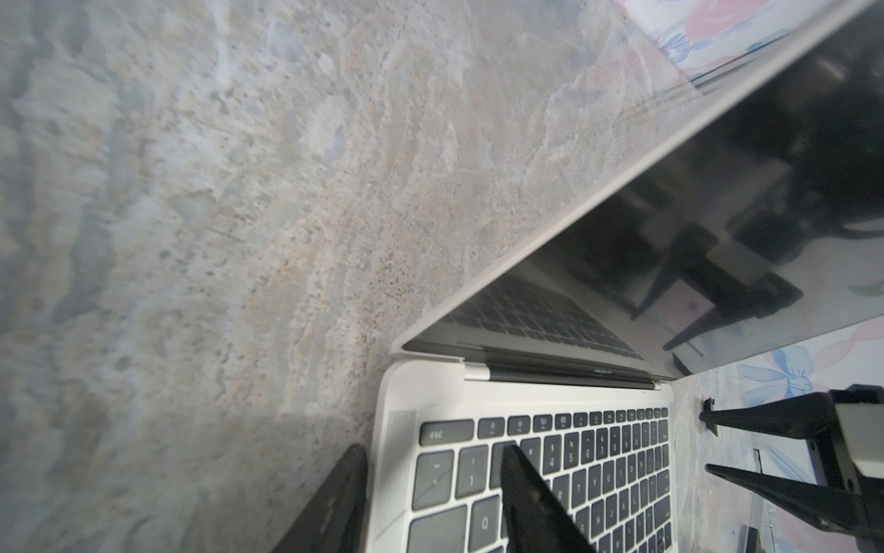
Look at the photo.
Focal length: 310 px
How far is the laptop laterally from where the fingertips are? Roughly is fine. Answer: right by 0.03 metres
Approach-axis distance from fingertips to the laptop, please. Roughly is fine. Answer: 0.04 metres
